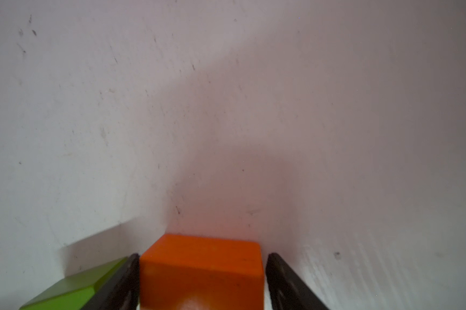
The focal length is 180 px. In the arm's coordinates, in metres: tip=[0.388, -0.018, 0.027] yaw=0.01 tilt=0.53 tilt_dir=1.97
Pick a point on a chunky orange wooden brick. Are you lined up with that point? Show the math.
Chunky orange wooden brick: pixel (199, 267)
Spot straight below the gripper: (208, 263)
Error right in the picture ≈ -0.001 m
Error up in the picture ≈ 0.005 m, ignoring height (the point only appears below the landing spot because of the viewpoint)
Picture right, in the arm's axes = (cos(yaw), sin(yaw)) = (cos(0.01), sin(0.01)) = (1.000, 0.010)
Picture up, in the arm's axes = (-sin(yaw), cos(yaw)) = (-0.010, 1.000)
Move = error right × picture right + error up × picture up = -0.001 × (1.000, 0.010) + 0.005 × (-0.010, 1.000) = (-0.001, 0.005) m
New position = tip + move = (0.388, -0.018) + (-0.001, 0.005) = (0.387, -0.013) m
Length of the move = √((-0.001)² + 0.005²) = 0.005 m
Lined up (within 0.02 m)? 0.005 < 0.02, so yes
